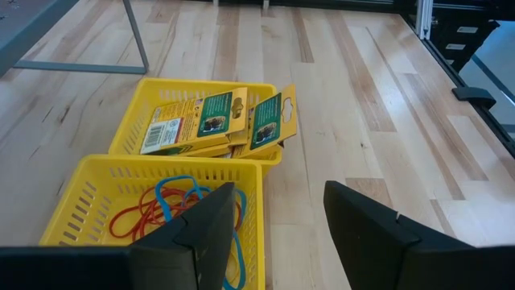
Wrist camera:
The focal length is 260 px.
Operator: How far should the hand move laterally to line up with the yellow basket at x=111, y=178?
A: 145 mm to the right
B: 145 mm to the left
Robot: B: 145 mm to the left
Operator: How far must the end effector move forward until its tips are level with the yellow basket at x=111, y=178?
A: 193 mm
B: 326 mm
C: 114 mm
Robot: C: 114 mm
